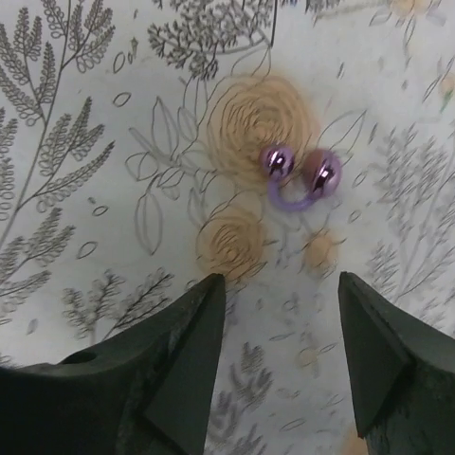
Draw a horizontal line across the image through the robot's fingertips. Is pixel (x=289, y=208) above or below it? above
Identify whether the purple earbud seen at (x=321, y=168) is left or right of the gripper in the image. right
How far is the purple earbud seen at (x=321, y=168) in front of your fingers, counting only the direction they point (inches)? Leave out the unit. 1.4
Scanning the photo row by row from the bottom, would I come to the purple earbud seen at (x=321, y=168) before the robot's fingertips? no
